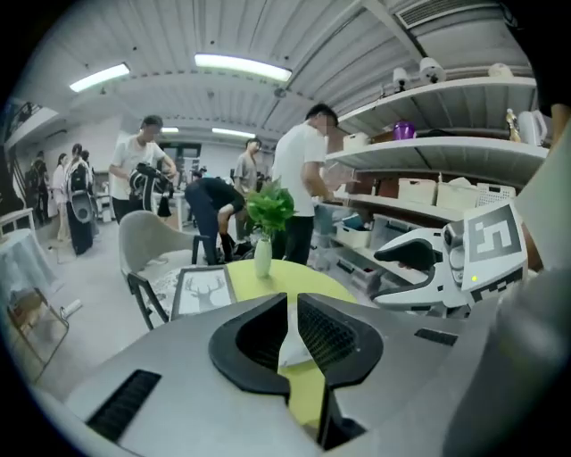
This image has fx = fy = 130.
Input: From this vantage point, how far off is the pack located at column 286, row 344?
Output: Estimated at 197 millimetres.
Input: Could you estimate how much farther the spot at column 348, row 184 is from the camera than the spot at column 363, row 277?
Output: by 217 millimetres
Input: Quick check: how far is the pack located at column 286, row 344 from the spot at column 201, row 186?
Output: Looks like 1375 millimetres.
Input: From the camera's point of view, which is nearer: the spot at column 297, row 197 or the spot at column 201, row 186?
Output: The closer one is the spot at column 297, row 197.
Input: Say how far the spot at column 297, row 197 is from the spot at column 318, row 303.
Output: Just about 783 millimetres.
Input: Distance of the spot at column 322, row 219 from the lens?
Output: The depth is 1247 millimetres.
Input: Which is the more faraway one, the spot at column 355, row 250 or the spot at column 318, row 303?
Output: The spot at column 355, row 250 is more distant.
